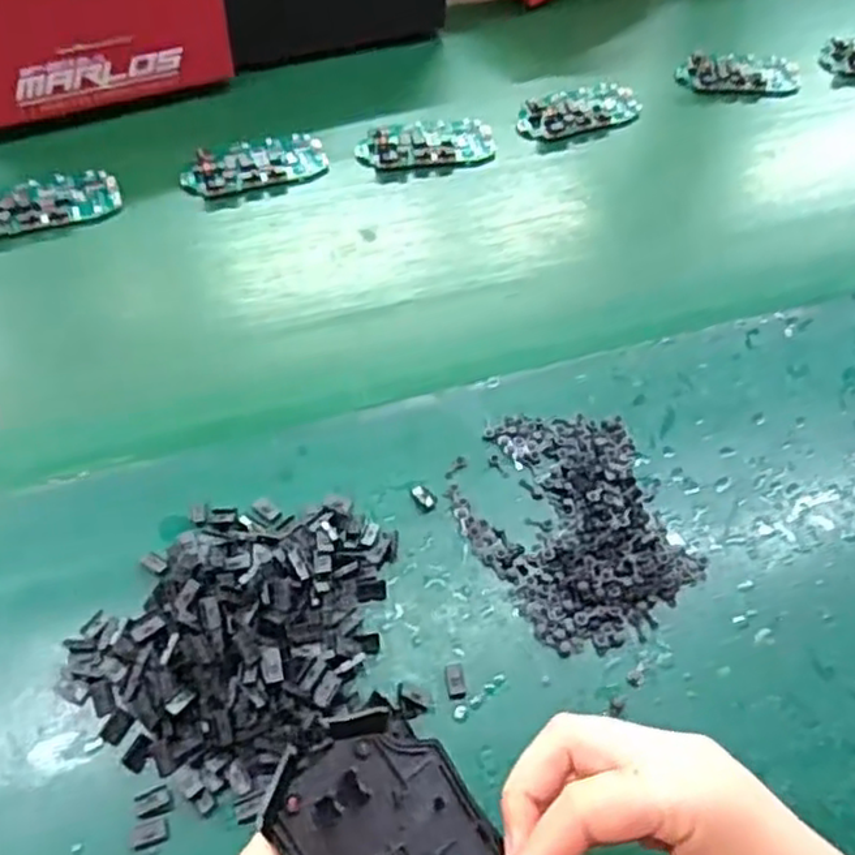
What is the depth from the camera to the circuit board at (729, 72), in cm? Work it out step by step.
Edges: (675, 72), (799, 80)
Real size across the line of sight ≈ 9.9 cm
Apparent size = √((799 - 675)² + (80 - 72)²) = 124 px
Focal length ≈ 830 px
Depth = focal length · real size / apparent size = 830 · 9.9 / 124 = 66.3 cm
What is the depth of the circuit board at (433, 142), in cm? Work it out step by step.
Edges: (354, 151), (494, 139)
Real size across the line of sight ≈ 10.0 cm
Apparent size = √((494 - 354)² + (151 - 139)²) = 141 px
Depth = focal length · real size / apparent size = 830 · 10.0 / 141 = 58.9 cm
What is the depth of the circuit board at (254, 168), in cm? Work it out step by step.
Edges: (179, 179), (326, 154)
Real size across the line of sight ≈ 10.2 cm
Apparent size = √((326 - 179)² + (179 - 154)²) = 149 px
Depth = focal length · real size / apparent size = 830 · 10.2 / 149 = 56.8 cm
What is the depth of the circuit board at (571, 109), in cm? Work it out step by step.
Edges: (515, 127), (637, 99)
Real size across the line of sight ≈ 9.4 cm
Apparent size = √((637 - 515)² + (127 - 99)²) = 125 px
Depth = focal length · real size / apparent size = 830 · 9.4 / 125 = 62.4 cm
